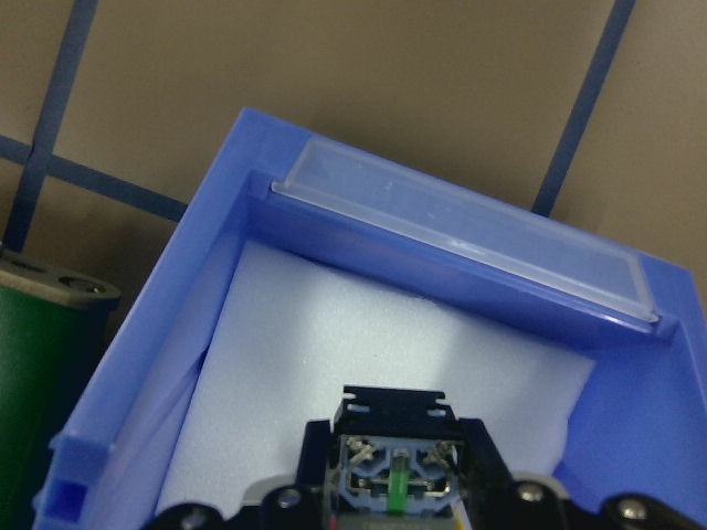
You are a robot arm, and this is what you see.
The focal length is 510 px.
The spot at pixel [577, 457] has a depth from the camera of 0.237 m.
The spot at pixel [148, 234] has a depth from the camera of 0.247 m.
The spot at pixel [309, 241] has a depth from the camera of 0.210 m.
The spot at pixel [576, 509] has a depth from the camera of 0.115 m.
